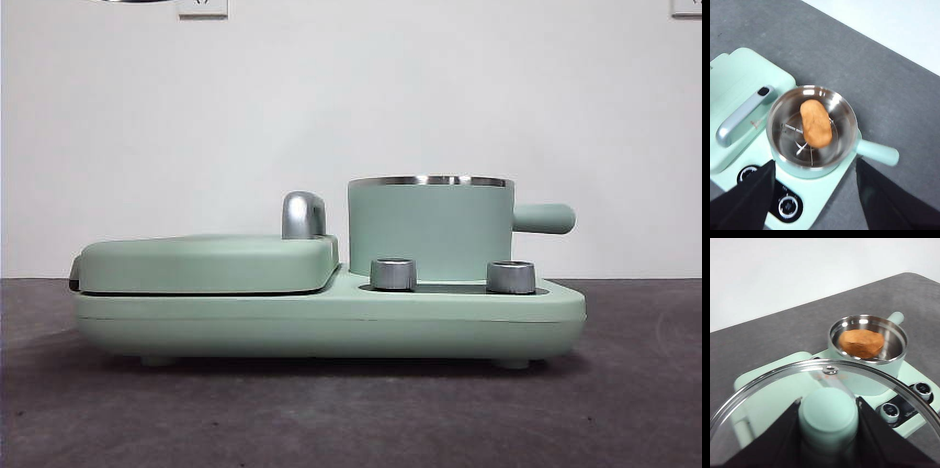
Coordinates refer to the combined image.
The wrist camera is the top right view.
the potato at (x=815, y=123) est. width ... 4.8 centimeters
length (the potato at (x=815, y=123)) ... 8.9 centimeters
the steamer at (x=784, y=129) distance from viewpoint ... 40.6 centimeters
